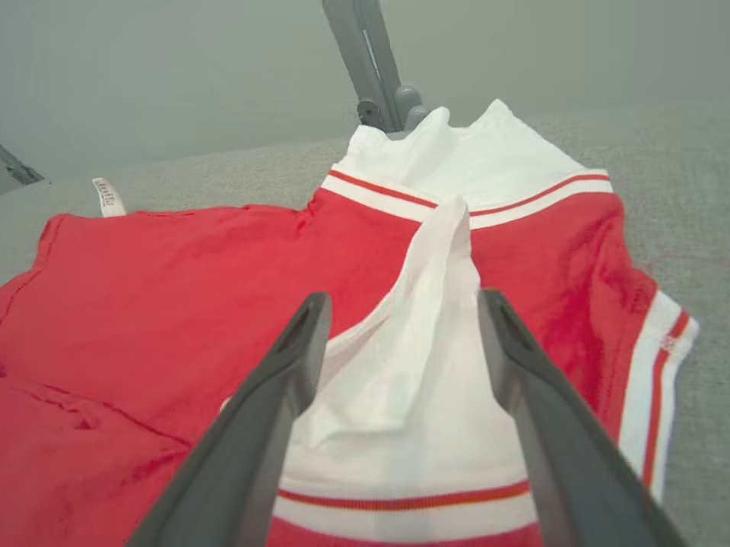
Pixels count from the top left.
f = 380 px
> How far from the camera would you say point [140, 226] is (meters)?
Depth: 0.313 m.
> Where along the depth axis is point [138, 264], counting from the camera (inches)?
The camera is 11.0 in from point [138, 264].
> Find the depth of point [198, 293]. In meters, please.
Close to 0.242 m.
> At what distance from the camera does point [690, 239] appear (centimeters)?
Depth: 18.6 cm.
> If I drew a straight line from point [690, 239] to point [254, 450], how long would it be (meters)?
It's about 0.232 m.
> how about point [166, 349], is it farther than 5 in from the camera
Yes.
